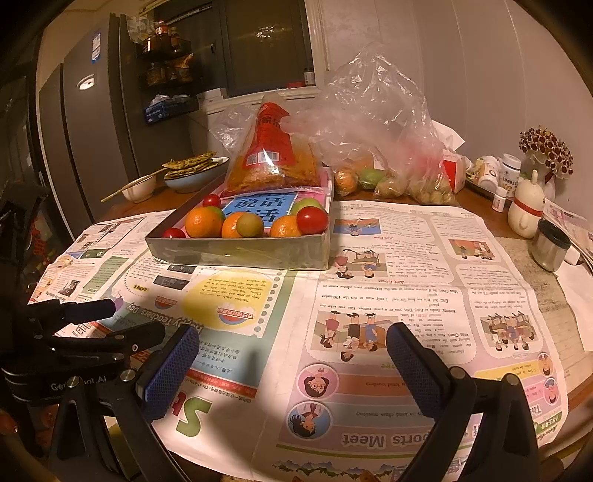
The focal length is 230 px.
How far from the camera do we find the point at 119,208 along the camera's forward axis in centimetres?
52.5

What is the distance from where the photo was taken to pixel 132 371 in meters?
0.06

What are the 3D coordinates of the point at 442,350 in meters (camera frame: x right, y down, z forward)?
(0.113, 0.069, 0.136)

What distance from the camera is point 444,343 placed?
14.0 centimetres

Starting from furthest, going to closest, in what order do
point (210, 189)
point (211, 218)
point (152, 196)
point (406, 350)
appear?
point (152, 196)
point (210, 189)
point (211, 218)
point (406, 350)

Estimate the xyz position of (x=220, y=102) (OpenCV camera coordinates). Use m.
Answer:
(-0.470, -0.991, 1.138)

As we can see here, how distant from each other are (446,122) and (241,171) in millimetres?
1174

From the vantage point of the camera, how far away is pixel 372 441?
0.10 m

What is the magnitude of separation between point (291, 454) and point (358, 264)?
0.18m

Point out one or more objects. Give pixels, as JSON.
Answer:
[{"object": "clear plastic bag", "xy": [374, 163]}]

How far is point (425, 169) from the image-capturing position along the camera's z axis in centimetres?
29.5

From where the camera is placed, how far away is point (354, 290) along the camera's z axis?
197 millimetres

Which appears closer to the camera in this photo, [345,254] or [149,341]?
[149,341]

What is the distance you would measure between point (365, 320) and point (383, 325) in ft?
0.05

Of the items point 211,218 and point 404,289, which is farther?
point 211,218

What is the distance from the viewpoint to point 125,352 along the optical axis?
0.10 m

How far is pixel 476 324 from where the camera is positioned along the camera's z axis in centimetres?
14.5

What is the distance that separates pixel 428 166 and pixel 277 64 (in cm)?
133.2
